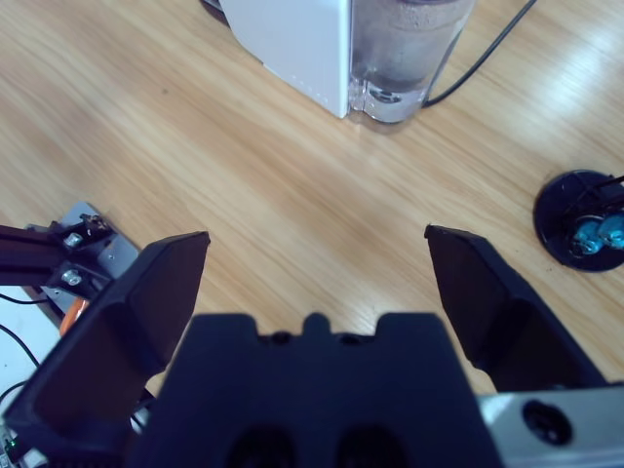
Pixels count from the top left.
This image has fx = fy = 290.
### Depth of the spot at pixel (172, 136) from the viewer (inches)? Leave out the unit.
14.1

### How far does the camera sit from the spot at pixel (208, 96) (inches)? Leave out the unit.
14.2

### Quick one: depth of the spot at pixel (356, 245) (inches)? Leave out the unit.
12.7

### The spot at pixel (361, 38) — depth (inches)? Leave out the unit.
8.8

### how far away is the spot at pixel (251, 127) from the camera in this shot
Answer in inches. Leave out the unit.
13.8

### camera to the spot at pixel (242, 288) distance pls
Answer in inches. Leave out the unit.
12.8

